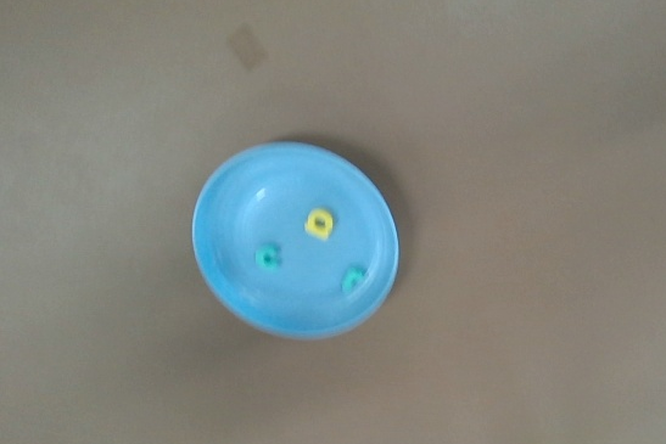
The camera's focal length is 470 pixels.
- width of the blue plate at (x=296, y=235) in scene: 19 centimeters
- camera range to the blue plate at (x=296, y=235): 47 centimeters
